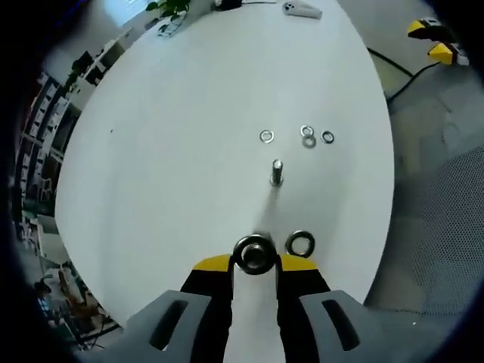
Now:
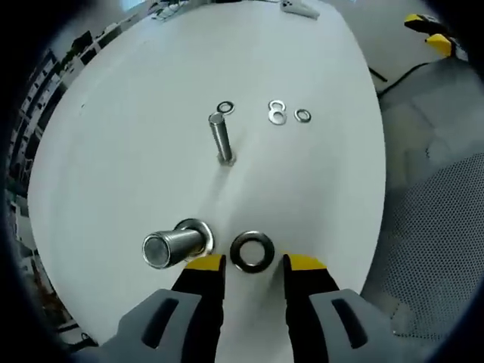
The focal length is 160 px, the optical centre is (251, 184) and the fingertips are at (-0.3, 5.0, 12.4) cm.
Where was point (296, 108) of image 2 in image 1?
[322, 131]
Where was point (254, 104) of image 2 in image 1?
[288, 131]
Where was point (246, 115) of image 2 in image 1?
[284, 141]
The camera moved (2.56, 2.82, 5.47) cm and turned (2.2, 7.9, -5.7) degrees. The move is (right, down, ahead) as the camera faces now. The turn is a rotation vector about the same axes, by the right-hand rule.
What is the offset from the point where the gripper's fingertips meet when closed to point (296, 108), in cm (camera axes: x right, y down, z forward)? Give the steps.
In image 1: (322, 131)
Lens distortion: large, but it mostly cancels out here
Without the rotation = (322, 131) rotated by (-2.2, -7.9, 5.7) degrees = (301, 146)
Disparity in y = 146 - 108 = 38 px
Pixels from centre = 146 - 184 = -38 px
Depth = (focal length · move down - pixels from centre · move ahead) / disparity = (160 · 2.82 - (-38) · 5.47) / 38 = (451.2 - (-207.86)) / 38 = 659.06 / 38 = 17.3 cm
Right of the camera ≈ 5.4 cm
Down from the camera ≈ -9.1 cm
Offset = (right, down, depth) - fingertips = (5.4, -9.1, 17.3) - (-0.3, 5.0, 12.4) = (5.7, -14.1, 4.9) cm
Between the fingers? no
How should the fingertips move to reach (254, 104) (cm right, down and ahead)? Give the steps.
In image 1: (288, 131)
Lens distortion: too large to triangulate
Depth ≈ 16.4 cm
Right of the camera ≈ 0.3 cm
Down from the camera ≈ -8.9 cm
Offset = (right, down, depth) - fingertips = (0.3, -8.9, 16.4) - (-0.3, 5.0, 12.4) = (0.6, -13.9, 4.0) cm
Between the fingers? no
